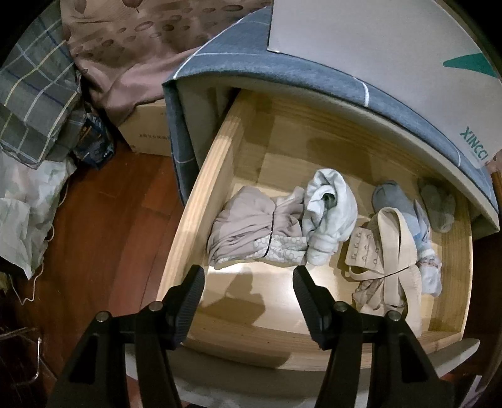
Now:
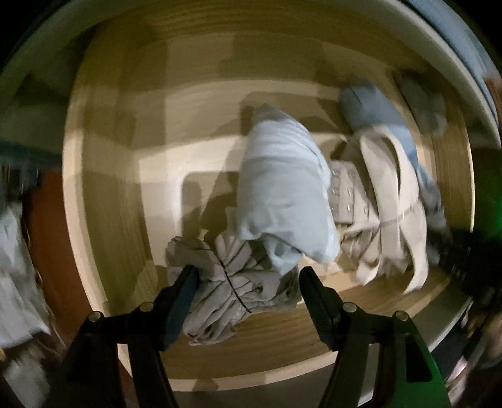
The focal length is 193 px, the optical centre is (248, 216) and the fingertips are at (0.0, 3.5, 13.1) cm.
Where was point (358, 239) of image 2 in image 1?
[367, 289]
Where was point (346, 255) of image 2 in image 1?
[355, 302]
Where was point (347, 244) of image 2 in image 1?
[358, 293]
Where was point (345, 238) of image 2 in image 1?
[358, 290]
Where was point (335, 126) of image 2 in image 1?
[365, 210]
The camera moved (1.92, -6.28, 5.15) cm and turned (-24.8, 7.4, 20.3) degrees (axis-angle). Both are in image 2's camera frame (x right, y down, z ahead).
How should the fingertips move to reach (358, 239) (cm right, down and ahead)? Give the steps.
Match in image 1: (367, 289)
Lens distortion: large, but it has little effect on this depth
Corrected for the turn = (367, 289) rotated by (24.8, -7.4, -20.3) degrees = (335, 165)
Shift in y = 165 - 239 = -74 px
Pixels from centre = 165 - 216 = -51 px
Depth = (focal length · move down - pixels from centre · move ahead) / shift = (193 · (-6.28) - (-51) · 5.15) / (-74) = (-1212.04 - (-262.65)) / (-74) = -949.39 / (-74) = 12.8 cm
Right of the camera ≈ 8.3 cm
Down from the camera ≈ 1.8 cm
Offset = (right, down, depth) - fingertips = (8.3, 1.8, 12.8) - (0.0, 3.5, 13.1) = (8.3, -1.7, -0.3) cm
Between the fingers? no
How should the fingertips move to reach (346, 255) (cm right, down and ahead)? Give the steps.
Match in image 1: (355, 302)
Lens distortion: too large to triangulate
Depth ≈ 15.3 cm
Right of the camera ≈ 8.7 cm
Down from the camera ≈ 3.5 cm
Offset = (right, down, depth) - fingertips = (8.7, 3.5, 15.3) - (0.0, 3.5, 13.1) = (8.7, 0.0, 2.2) cm
Between the fingers? no
